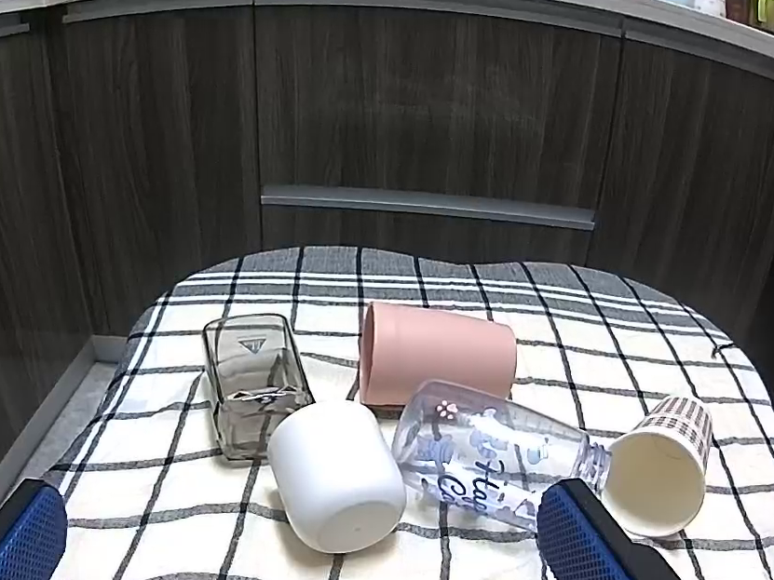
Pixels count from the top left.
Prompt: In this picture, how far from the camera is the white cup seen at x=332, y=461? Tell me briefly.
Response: The white cup seen at x=332, y=461 has a depth from the camera of 0.29 m.

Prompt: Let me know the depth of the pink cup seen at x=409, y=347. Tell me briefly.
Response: The camera sees the pink cup seen at x=409, y=347 at a depth of 0.38 m.

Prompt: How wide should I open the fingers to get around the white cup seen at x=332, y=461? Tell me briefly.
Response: The width of the white cup seen at x=332, y=461 is 0.06 m.

